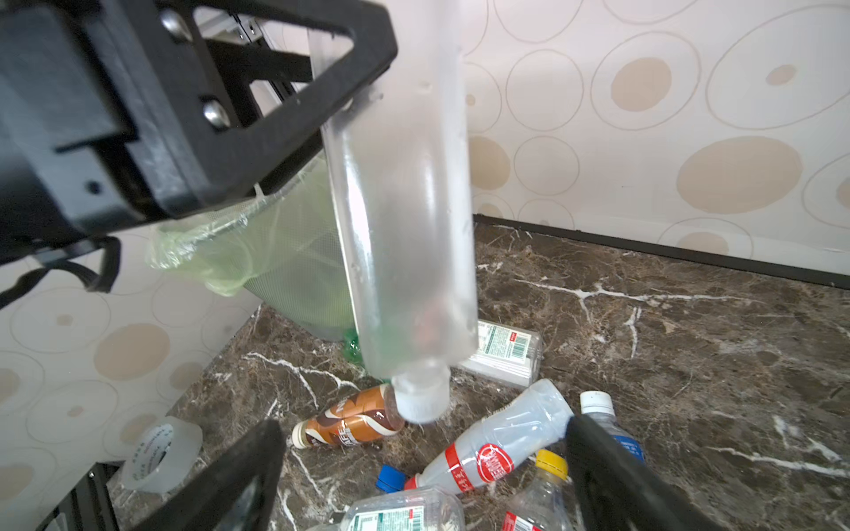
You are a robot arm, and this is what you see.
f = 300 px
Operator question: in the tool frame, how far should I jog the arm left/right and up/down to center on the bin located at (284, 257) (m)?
It's 0.173 m left and 0.069 m down in the gripper's frame.

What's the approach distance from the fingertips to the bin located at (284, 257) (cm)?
That'd be 26.6 cm.

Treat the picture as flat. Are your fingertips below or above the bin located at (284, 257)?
In the picture, the fingertips are below the bin located at (284, 257).

